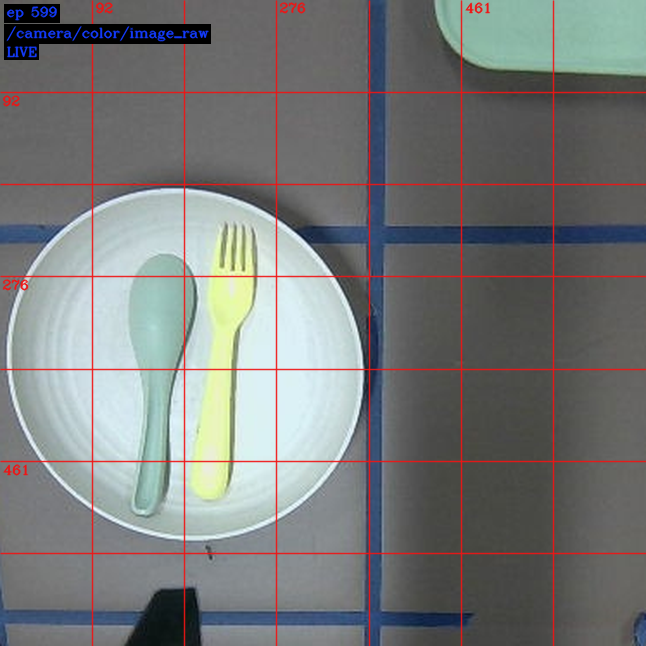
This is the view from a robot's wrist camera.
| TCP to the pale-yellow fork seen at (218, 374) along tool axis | 306 mm |
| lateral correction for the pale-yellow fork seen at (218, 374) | 112 mm left |
